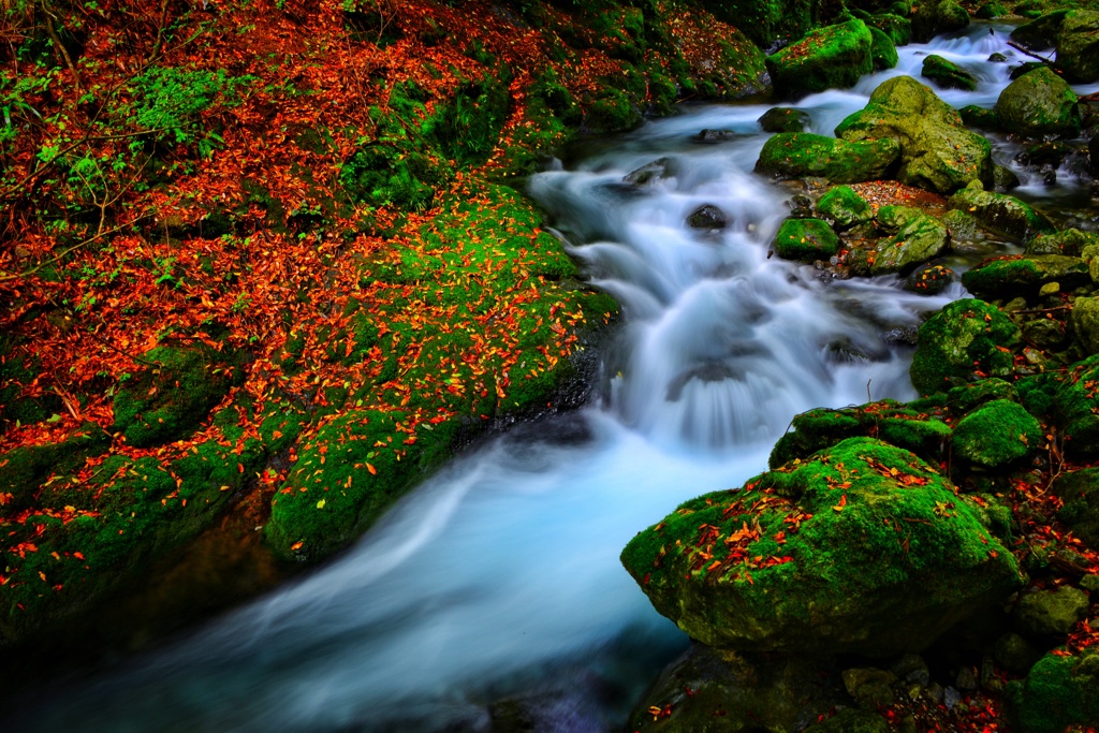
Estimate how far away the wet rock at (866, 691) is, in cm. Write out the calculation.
Endpoints: (842, 678), (897, 678)
Actual span ≈ 30.9 cm
Span in pixels = 897 − 842 = 55 px
Focal length ≈ 600 px
Distance from the camera = focal length × actual span ÷ span in pixels = 600 × 30.9 ÷ 55 = 337.1 cm
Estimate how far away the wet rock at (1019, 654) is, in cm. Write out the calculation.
Endpoints: (998, 639), (1031, 667)
Actual span ≈ 24.2 cm
Span in pixels = √((1031 − 998)² + (667 − 639)²) = 43 px
Distance from the camera = focal length × actual span ÷ span in pixels = 600 × 24.2 ÷ 43 = 337.7 cm
